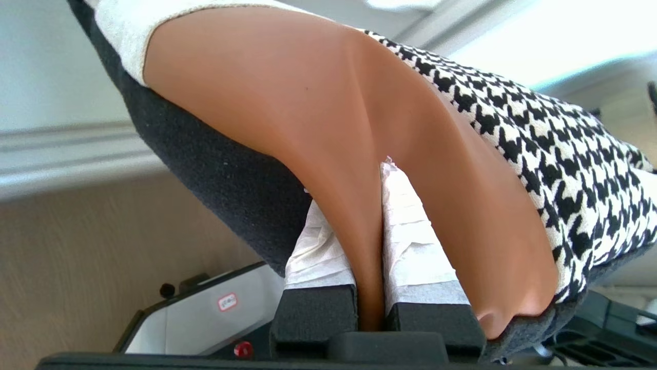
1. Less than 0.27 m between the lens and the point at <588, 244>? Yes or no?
yes
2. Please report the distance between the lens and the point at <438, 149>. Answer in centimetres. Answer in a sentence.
Measured from the camera, the point at <438, 149> is 13.1 cm away.
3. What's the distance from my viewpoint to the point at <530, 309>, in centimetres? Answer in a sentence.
The range from the camera to the point at <530, 309> is 14.4 cm.
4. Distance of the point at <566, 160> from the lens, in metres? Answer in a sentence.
Looking through the camera, the point at <566, 160> is about 0.174 m away.
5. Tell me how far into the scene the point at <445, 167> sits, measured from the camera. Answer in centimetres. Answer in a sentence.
The distance from the camera to the point at <445, 167> is 13.0 cm.
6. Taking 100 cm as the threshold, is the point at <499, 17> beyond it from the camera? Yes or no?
no
